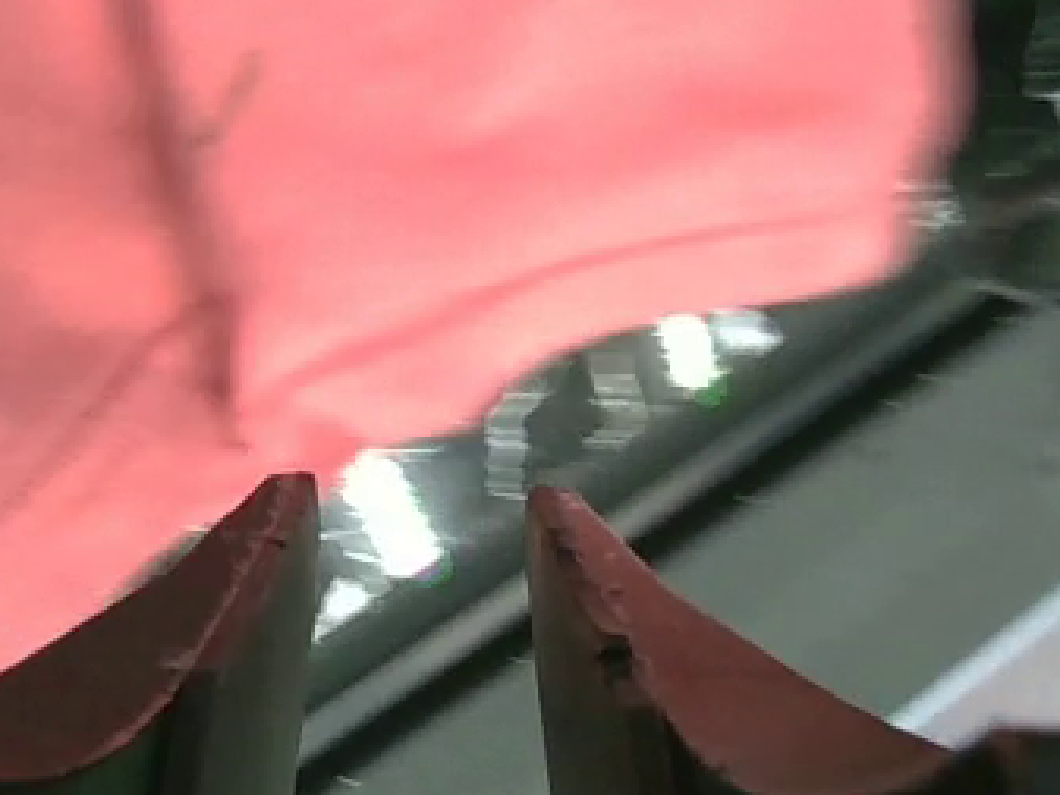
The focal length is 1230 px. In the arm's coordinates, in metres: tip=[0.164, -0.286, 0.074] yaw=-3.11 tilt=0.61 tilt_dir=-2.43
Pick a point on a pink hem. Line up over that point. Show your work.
Pink hem: pixel (331, 397)
Spot straight below the gripper: (264, 331)
Error right in the picture ≈ 0.011 m
Error up in the picture ≈ -0.015 m
Picture right, in the arm's axes = (cos(yaw), sin(yaw)) = (cos(-3.11), sin(-3.11)) = (-1.000, -0.032)
Picture up, in the arm's axes = (-sin(yaw), cos(yaw)) = (0.032, -1.000)
Move = error right × picture right + error up × picture up = 0.011 × (-1.000, -0.032) + (-0.015) × (0.032, -1.000) = (-0.011, 0.015) m
New position = tip + move = (0.164, -0.286) + (-0.011, 0.015) = (0.153, -0.271) m
Distance to move = √((-0.011)² + 0.015²) = 0.019 m
Lined up before moving (within 0.02 m)? 0.019 < 0.02, so yes
